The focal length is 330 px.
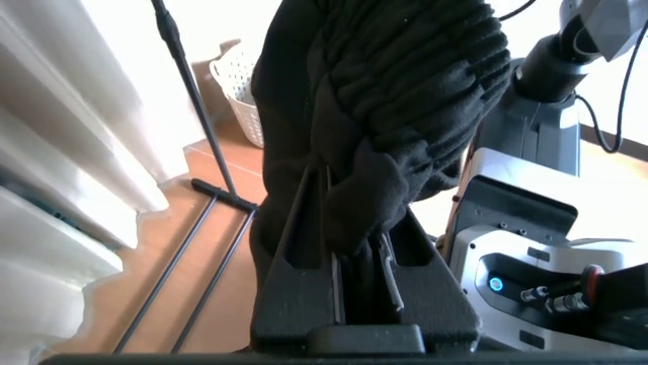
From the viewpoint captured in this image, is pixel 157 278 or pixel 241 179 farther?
pixel 241 179

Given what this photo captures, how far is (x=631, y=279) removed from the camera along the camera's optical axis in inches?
11.77

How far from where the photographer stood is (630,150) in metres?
1.46

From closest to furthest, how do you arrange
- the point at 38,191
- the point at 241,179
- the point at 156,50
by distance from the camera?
the point at 38,191 < the point at 156,50 < the point at 241,179

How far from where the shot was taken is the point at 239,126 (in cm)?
152.8

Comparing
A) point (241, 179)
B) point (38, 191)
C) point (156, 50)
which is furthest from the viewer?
point (241, 179)

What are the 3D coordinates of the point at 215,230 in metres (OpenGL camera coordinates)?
(-0.408, -0.189, -1.287)

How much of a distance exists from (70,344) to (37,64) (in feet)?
2.90

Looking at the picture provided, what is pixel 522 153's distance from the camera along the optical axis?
0.48 m

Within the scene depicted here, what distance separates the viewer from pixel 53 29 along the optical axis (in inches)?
28.48

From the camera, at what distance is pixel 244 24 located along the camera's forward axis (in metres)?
1.44

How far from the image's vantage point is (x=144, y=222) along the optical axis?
1.28 meters

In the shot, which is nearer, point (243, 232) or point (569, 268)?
point (569, 268)

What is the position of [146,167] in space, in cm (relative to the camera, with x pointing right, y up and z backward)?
(-63.9, 5.2, -121.4)

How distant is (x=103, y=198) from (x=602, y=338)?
119.9 cm

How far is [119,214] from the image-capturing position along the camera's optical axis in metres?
1.12

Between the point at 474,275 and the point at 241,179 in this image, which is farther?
the point at 241,179

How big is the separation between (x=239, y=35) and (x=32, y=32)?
33.21 inches

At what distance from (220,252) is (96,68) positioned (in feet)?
2.36

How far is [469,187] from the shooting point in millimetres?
464

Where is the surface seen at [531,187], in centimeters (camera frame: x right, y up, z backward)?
(28.8, -0.7, -44.8)

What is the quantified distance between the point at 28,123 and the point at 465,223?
0.92 m

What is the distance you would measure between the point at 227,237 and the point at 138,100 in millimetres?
577
